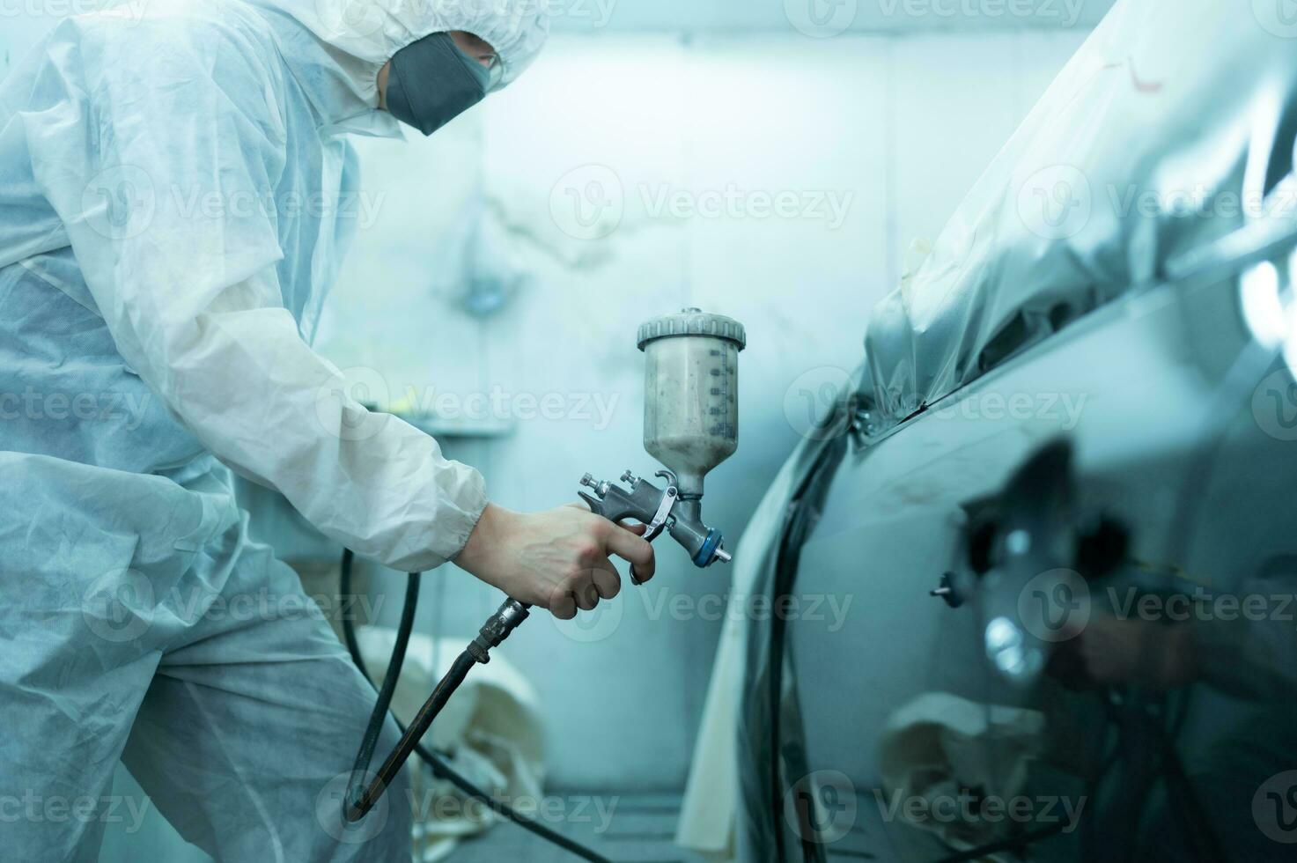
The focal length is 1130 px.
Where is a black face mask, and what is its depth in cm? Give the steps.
Position in the image: (433, 84)
Endpoints: (388, 104), (477, 62)
Apparent size = sqrt((477 - 388)^2 + (104 - 62)^2) = 98 px
Physical size ≈ 10.0 cm
Distance from the camera = focal length * physical size / apparent size = 1130 * 10.0 / 98 = 115.3 cm
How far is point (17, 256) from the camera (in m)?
0.97
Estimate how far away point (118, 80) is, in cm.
91.9
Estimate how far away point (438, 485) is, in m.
0.89
